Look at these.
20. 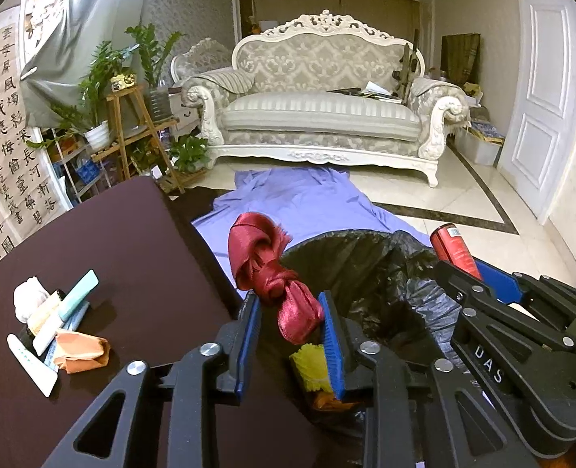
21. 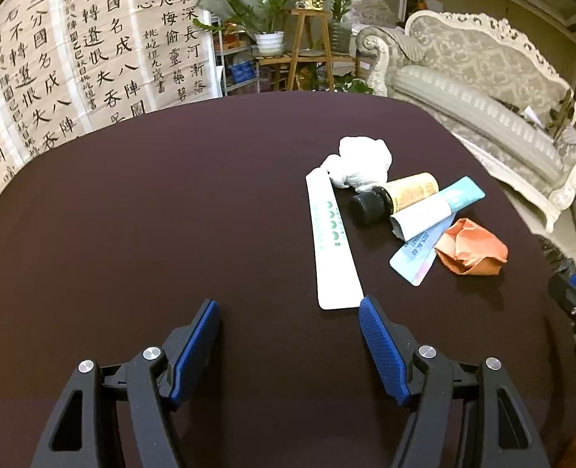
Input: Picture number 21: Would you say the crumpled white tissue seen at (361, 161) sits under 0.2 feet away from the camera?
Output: no
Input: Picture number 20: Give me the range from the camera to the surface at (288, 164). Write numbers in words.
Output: five feet
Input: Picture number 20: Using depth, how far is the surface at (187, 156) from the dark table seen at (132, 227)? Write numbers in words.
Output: four feet
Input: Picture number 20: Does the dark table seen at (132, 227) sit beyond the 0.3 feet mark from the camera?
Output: yes
